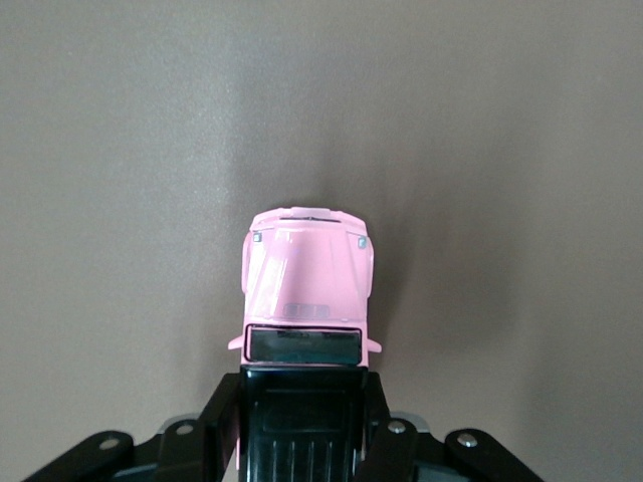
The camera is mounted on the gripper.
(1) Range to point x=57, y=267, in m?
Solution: Its depth is about 0.168 m.
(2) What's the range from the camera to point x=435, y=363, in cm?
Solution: Maybe 18.3 cm.
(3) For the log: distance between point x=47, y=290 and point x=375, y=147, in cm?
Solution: Approximately 15.6 cm.
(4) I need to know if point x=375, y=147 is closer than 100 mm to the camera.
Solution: No.
